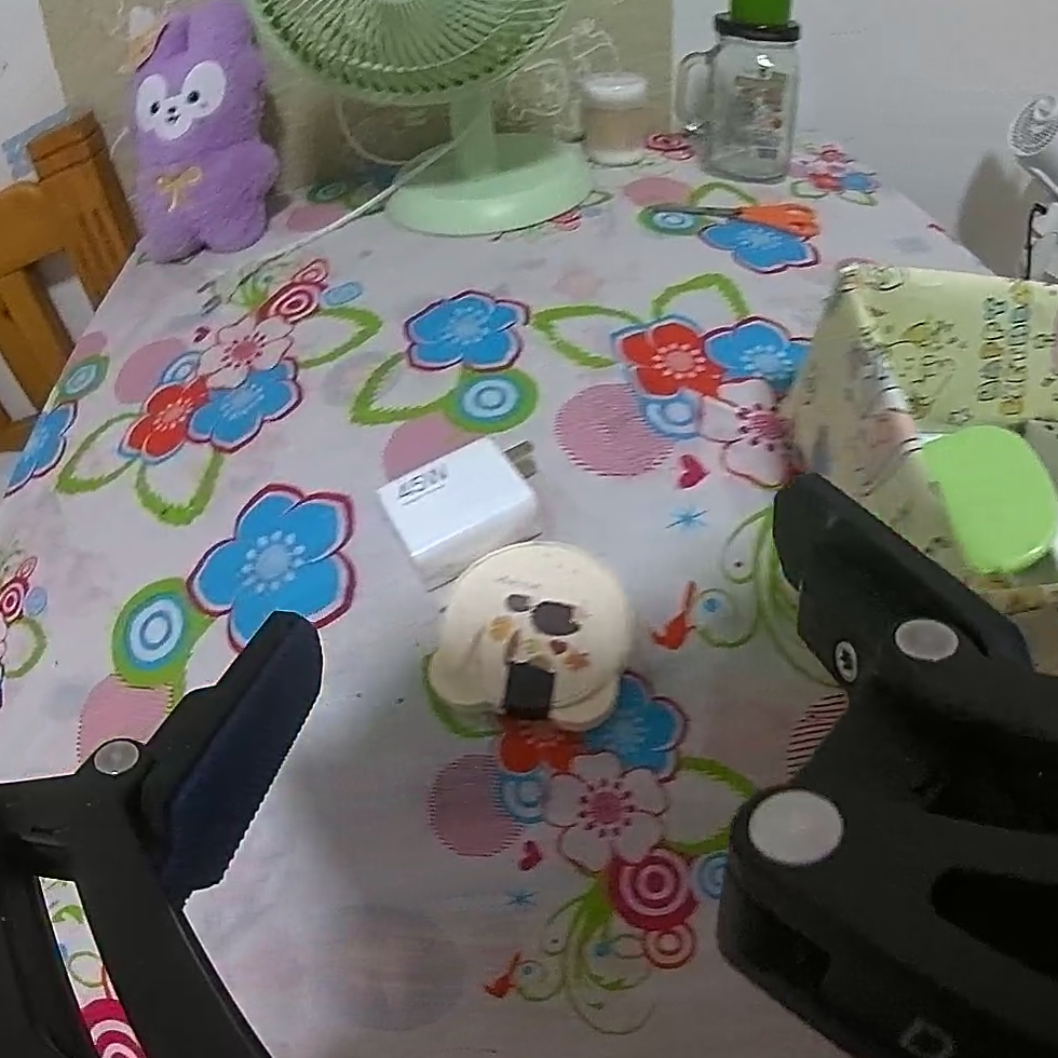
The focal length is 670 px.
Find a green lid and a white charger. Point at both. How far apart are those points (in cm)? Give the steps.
Green lid: pixel (1001, 499), depth ≈ 22.2 cm
White charger: pixel (466, 504), depth ≈ 26.2 cm
Difference across the image ≈ 21.1 cm
Depth difference = 26.2 − 22.2 = 4.0 cm
Straight-line distance = √(difference across the image² + depth difference²) = √(21.1² + 4.0²) = 21.5 cm
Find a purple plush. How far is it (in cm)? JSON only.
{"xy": [203, 163], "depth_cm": 43.9}
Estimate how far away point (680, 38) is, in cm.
56.1
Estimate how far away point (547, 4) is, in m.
0.345
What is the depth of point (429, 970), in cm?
15.7
